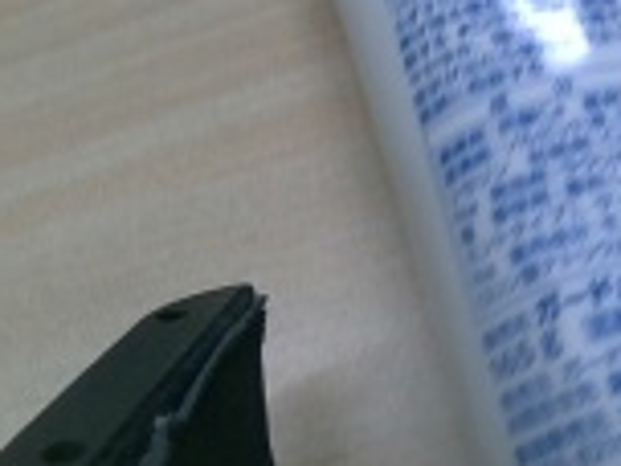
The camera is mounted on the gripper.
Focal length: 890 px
<question>Quick one: depth of the spot at pixel (87, 267)? Reply in plain English.</question>
<answer>Looks like 13.1 cm.</answer>
<question>For this image, determine the depth of the spot at pixel (578, 320). Reply in plain English.</question>
<answer>About 8.2 cm from the camera.</answer>
<question>Distance, the spot at pixel (598, 83) to the tube at pixel (590, 263)? Reply in plain English.</question>
<answer>roughly 2.2 cm</answer>
<question>Which is more close to camera, the spot at pixel (136, 300) or the spot at pixel (243, 463)? Reply in plain English.</question>
<answer>The spot at pixel (243, 463).</answer>
<question>Estimate, in the real 3D scene, the distance from the spot at pixel (243, 463) to the spot at pixel (87, 267). Reply in plain English.</question>
<answer>roughly 5.2 cm</answer>
